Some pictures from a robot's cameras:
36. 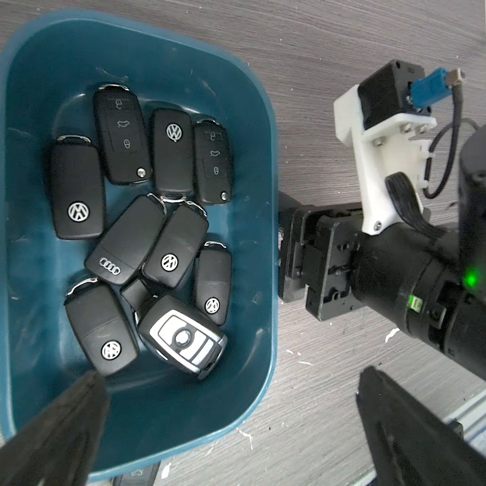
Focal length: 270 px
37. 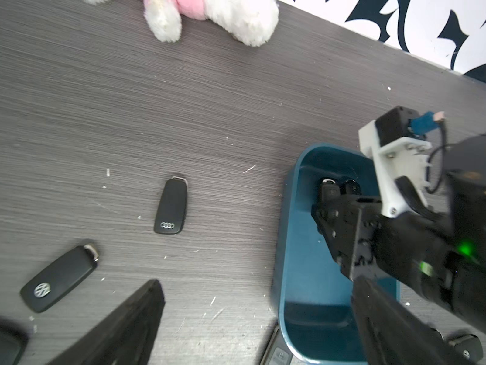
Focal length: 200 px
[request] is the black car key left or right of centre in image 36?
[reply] left
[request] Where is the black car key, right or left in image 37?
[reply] left
